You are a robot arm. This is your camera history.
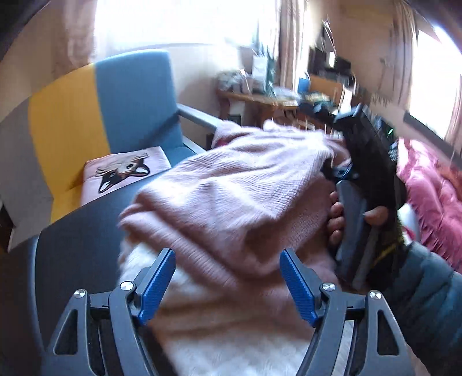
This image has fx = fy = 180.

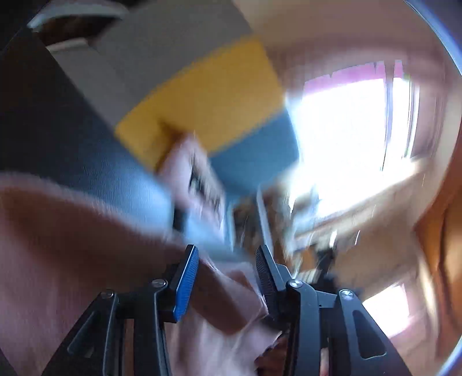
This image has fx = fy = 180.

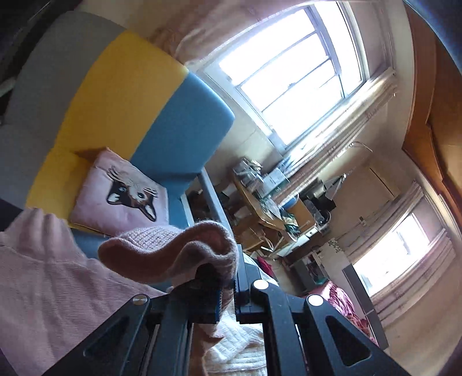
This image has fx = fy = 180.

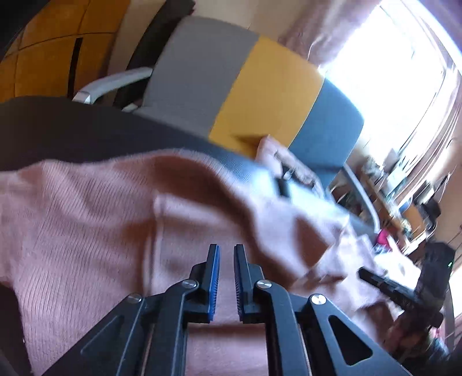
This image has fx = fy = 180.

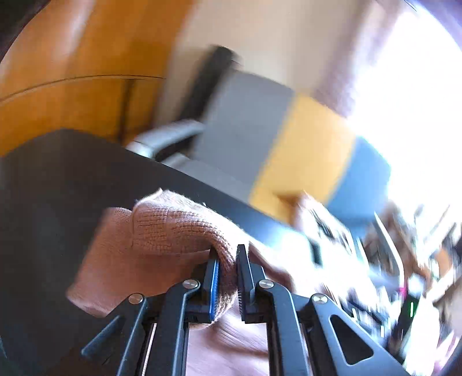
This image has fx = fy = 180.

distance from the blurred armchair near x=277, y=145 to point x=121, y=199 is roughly 74.6 cm
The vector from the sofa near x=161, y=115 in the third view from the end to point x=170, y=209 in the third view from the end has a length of 44.8 cm.
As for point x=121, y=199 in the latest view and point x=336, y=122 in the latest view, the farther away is point x=336, y=122 in the latest view.
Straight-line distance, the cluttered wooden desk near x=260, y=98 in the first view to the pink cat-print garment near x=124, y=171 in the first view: 93.3 cm.
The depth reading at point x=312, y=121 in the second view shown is 102.6 cm.
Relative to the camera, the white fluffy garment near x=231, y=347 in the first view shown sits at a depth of 12.7 cm.
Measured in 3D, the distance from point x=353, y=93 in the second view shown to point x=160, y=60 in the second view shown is 119.5 cm.
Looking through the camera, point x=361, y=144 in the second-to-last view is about 112.8 cm away.
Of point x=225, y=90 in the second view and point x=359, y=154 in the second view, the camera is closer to point x=225, y=90 in the second view.
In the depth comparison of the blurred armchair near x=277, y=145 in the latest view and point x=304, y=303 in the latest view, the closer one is point x=304, y=303 in the latest view.
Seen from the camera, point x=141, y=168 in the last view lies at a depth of 38.4 cm.
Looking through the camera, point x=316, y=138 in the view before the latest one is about 79.2 cm away.
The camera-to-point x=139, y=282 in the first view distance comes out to 7.3 cm.
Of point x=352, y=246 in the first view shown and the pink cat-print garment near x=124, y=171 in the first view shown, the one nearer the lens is point x=352, y=246 in the first view shown.
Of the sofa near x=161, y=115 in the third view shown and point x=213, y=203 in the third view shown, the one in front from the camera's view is the sofa near x=161, y=115 in the third view shown.
